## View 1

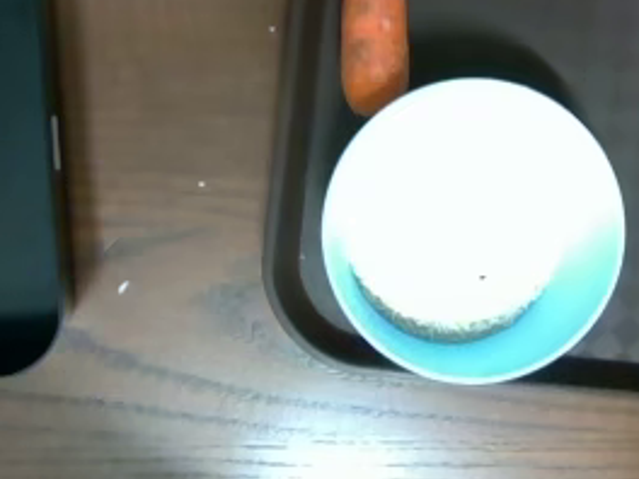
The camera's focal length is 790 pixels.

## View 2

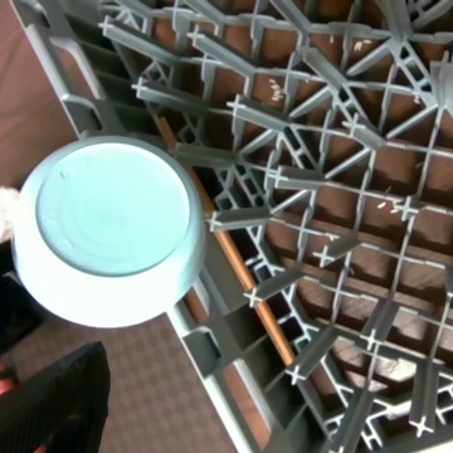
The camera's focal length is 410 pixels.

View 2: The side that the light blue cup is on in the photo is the left.
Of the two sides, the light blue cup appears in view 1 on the right.
